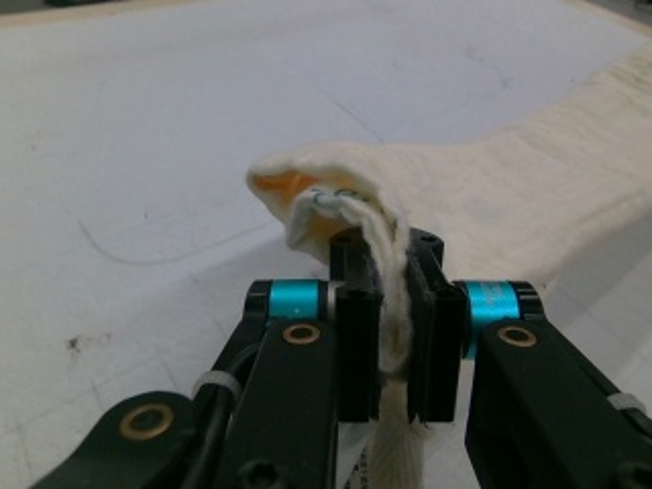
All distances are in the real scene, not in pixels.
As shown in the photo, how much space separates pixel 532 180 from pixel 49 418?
0.632ft

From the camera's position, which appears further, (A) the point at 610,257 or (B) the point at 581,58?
(B) the point at 581,58

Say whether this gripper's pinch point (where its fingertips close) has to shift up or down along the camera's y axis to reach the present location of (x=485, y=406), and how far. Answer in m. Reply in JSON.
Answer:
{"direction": "down", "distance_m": 0.019}

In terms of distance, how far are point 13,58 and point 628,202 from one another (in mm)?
327

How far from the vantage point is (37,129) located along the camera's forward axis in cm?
21.3

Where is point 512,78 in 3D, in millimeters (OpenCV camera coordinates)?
(128, -114, 297)

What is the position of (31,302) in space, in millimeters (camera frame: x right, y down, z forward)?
(-98, 19, 149)

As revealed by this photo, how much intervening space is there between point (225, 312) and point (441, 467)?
0.274 ft

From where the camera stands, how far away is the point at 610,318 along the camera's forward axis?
0.164 meters

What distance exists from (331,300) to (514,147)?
157 millimetres

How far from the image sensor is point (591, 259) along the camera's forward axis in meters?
0.185

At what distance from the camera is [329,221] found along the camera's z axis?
119 mm

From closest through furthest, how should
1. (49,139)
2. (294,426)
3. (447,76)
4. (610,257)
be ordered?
(294,426) < (610,257) < (49,139) < (447,76)

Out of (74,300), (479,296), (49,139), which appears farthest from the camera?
(49,139)

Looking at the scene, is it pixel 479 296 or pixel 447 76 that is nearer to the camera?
pixel 479 296

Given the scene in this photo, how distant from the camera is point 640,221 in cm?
20.6

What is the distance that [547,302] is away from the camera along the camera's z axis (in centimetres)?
16.7

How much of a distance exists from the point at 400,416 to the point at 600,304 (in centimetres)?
11.9

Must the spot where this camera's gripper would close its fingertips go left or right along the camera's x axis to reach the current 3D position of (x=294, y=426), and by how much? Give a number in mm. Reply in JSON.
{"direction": "left", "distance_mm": 17}

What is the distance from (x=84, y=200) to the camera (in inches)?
7.22

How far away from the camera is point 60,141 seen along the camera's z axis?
0.208 metres

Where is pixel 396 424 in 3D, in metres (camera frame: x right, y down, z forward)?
(0.015, 0.038, 0.093)

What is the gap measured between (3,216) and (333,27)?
0.251 m

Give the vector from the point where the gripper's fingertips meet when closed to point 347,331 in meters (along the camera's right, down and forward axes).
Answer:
(-0.009, 0.008, -0.033)

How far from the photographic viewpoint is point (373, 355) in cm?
8.1

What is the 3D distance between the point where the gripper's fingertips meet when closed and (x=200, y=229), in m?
0.091

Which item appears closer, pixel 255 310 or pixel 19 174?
pixel 255 310
